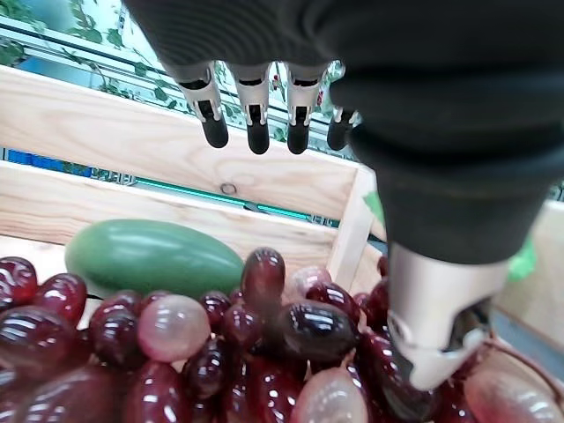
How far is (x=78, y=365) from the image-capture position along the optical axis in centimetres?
10.1

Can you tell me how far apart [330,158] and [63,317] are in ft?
0.849

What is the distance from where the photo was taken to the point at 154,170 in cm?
28.1

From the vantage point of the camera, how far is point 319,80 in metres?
0.141

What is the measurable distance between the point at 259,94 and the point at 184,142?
0.487 ft

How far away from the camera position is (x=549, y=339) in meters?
0.138

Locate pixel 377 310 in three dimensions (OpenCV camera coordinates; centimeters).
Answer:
(4.1, 3.8, 12.6)

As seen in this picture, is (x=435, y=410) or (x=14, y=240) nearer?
(x=435, y=410)

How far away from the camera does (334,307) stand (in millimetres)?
113

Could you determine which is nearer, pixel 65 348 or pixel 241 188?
pixel 65 348

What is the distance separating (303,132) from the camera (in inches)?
6.95

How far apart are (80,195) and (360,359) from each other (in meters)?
0.286

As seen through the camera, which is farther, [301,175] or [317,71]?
[301,175]

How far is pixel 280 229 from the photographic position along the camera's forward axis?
30.6 centimetres

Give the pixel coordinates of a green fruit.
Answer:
(155,256)

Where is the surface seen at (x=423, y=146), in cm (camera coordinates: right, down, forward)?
(2.5, -1.5, 5.2)

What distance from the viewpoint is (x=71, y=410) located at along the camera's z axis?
0.084m

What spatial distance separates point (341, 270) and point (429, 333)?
254mm
